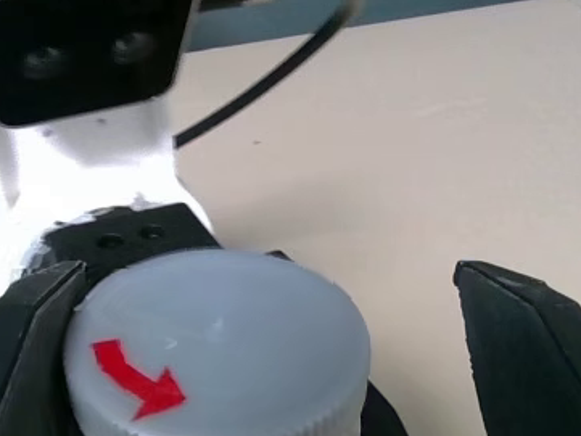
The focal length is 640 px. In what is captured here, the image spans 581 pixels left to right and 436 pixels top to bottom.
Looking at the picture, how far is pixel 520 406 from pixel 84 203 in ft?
0.368

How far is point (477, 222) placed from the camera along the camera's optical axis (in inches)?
15.37

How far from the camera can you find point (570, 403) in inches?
3.39

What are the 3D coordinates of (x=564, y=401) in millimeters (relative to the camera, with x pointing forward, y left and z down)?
(88, -36, 25)

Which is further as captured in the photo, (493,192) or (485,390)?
(493,192)

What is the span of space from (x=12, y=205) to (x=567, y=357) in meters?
0.130

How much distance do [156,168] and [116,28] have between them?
0.181ft

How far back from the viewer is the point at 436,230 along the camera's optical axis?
38.7 centimetres

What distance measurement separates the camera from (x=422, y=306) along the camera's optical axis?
33.3 cm

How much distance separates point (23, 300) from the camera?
96mm

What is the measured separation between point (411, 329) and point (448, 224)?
3.73 inches

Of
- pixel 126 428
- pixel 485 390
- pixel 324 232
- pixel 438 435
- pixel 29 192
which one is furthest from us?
pixel 324 232

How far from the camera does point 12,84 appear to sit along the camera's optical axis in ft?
0.394

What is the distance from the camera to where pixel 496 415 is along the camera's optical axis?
0.109 m

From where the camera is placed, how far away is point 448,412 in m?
0.277

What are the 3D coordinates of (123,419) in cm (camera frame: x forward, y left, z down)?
(8.3, 2.3, 2.7)

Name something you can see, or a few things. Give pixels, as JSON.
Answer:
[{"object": "ribbed grey cap", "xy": [213, 361]}]

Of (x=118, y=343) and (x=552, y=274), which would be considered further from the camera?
(x=552, y=274)
